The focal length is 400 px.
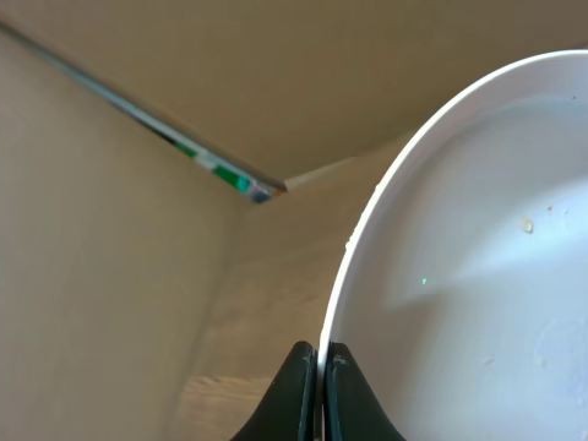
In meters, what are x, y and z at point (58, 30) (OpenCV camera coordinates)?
(-0.366, -0.297, 0.641)

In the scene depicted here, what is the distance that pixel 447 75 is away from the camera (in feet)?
1.614

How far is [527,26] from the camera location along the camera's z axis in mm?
408

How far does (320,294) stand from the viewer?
0.565 meters

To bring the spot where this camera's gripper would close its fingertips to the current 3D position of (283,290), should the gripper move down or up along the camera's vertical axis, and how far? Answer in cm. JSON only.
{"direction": "down", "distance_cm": 8.0}

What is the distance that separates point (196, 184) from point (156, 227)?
0.128 m

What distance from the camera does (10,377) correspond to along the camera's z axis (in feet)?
2.092

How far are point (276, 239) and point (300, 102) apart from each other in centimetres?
26.1

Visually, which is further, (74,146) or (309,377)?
(74,146)

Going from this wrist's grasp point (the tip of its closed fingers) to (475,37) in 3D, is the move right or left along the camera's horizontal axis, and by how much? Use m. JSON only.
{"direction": "right", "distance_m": 0.201}

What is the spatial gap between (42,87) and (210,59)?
0.352m

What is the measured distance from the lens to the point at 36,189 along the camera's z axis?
0.697 m

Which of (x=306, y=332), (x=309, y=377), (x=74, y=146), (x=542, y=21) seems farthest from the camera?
(x=74, y=146)

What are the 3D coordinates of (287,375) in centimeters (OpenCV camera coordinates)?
(-0.1, 2.9, 7.6)

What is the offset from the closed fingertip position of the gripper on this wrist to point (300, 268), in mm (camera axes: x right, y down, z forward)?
(6, 43, 542)

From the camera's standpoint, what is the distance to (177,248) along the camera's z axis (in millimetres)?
816

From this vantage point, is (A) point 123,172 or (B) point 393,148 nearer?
(B) point 393,148

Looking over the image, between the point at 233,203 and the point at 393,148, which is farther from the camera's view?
the point at 233,203

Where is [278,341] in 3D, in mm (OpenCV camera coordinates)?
(-22, 179, 591)

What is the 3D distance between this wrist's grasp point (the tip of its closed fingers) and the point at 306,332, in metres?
0.469

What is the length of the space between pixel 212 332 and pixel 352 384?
74.7cm

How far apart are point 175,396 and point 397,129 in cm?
63.1

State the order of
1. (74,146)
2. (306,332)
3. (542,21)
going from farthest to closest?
(74,146), (306,332), (542,21)

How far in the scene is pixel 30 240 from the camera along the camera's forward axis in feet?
2.232

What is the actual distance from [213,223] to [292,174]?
20.4 centimetres

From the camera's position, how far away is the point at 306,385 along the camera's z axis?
7.2 cm

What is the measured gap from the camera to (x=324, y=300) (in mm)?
551
